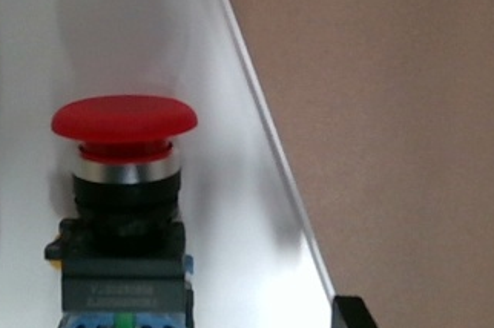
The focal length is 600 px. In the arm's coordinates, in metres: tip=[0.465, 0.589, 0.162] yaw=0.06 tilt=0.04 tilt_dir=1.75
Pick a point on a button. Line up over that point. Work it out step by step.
Button: at (121, 238)
Where the gripper would land: (162, 310)
Offset right in the image: about -0.010 m
Offset up in the image: about 0.022 m
Image right, in the arm's axes = (cos(yaw), sin(yaw)) = (cos(0.06), sin(0.06)) = (0.998, 0.060)
Image up, in the arm's axes = (-sin(yaw), cos(yaw)) = (-0.060, 0.998)
Move = offset right * image right + offset up * image up = -0.010 * (0.998, 0.060) + 0.022 * (-0.060, 0.998) = (-0.011, 0.021) m
Target = tip + move = (0.465, 0.589) + (-0.011, 0.021) = (0.454, 0.610) m
Distance to move = sqrt((-0.011)^2 + 0.021^2) = 0.024 m
Lined up before moving (within 0.02 m)? 0.024 >= 0.02, so no
